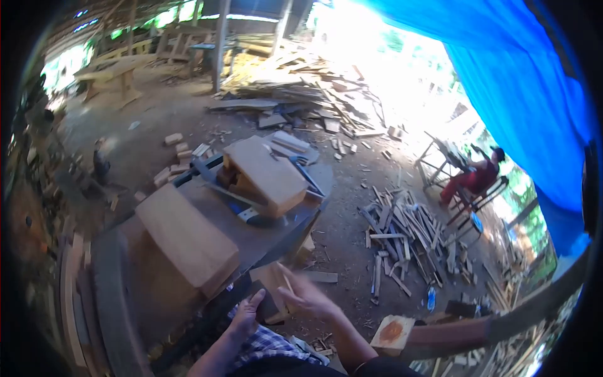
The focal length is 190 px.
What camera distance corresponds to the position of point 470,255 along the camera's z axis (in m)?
1.91

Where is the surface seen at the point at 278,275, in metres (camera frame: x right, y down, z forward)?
(-0.054, 0.203, 0.421)

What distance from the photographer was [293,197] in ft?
2.05

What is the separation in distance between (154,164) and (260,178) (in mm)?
1344

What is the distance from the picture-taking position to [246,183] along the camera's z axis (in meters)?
0.64

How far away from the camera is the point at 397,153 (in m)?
2.74

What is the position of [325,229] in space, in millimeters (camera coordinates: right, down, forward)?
(181, 315, 1477)

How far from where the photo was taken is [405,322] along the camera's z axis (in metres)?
0.90

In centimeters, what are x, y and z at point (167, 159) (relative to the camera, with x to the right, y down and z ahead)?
(-117.9, -26.2, 139.5)

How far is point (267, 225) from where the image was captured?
62.1cm

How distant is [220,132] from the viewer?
1896 mm

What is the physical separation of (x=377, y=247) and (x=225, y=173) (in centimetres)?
134.6

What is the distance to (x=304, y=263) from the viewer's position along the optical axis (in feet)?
3.87

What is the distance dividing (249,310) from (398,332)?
3.682ft

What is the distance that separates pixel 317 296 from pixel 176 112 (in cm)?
254.7

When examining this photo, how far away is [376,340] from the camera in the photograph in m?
0.94
